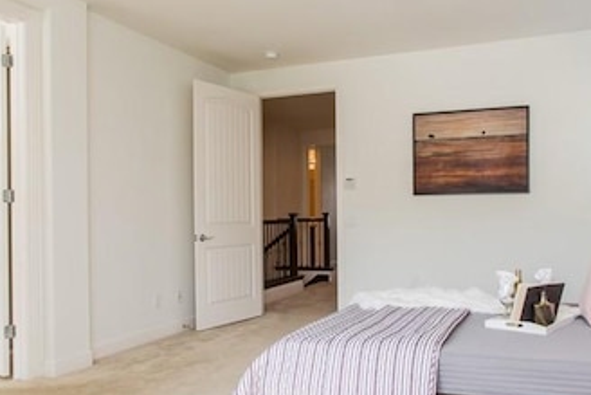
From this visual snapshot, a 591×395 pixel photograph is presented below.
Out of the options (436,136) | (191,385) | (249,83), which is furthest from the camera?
(249,83)

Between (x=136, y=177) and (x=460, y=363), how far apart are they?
3265 mm

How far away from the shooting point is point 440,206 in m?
5.22

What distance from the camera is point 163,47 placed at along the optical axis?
5.14 meters

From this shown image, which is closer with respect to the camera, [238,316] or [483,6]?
[483,6]

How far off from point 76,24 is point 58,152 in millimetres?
934

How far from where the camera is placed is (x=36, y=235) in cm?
386

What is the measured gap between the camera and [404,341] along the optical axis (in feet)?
8.24

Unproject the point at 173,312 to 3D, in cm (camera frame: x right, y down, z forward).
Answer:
(-109, 104, 516)

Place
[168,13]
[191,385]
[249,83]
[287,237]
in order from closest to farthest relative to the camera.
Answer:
[191,385] → [168,13] → [249,83] → [287,237]

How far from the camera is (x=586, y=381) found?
7.17ft

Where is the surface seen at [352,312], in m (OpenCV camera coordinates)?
(0.33, 0.66, 3.26)

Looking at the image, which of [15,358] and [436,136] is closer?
[15,358]

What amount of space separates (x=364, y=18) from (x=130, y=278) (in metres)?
2.79

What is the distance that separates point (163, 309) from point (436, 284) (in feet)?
8.13

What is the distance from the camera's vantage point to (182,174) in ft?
17.6

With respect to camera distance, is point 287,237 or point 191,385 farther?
point 287,237

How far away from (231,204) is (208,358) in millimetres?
1738

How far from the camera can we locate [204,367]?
13.2ft

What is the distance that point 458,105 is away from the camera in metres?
5.17

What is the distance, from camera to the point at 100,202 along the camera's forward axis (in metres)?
4.41

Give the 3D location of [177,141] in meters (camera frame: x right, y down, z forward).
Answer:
(-1.09, -0.52, 5.32)

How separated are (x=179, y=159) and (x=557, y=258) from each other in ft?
11.4
